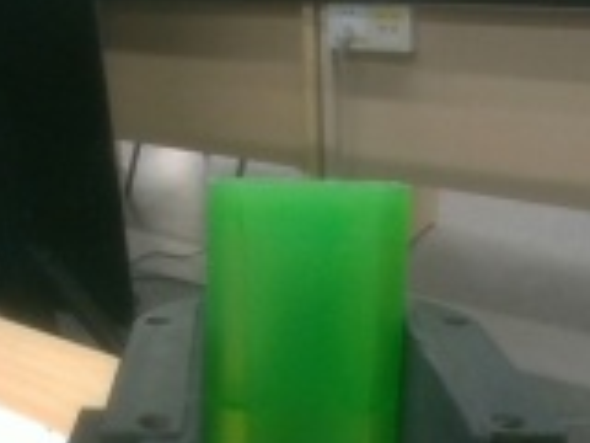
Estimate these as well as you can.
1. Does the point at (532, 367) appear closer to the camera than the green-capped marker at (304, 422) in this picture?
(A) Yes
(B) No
B
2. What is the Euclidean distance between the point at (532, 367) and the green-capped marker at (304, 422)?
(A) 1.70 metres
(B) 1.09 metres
A
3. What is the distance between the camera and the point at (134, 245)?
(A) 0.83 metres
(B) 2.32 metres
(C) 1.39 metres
B
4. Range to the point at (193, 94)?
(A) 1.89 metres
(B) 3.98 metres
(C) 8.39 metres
A
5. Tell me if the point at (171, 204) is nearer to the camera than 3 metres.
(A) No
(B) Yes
B
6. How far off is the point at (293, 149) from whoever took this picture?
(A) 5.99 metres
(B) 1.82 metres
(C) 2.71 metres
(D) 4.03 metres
B
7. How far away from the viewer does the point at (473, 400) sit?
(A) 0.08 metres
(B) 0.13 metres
A
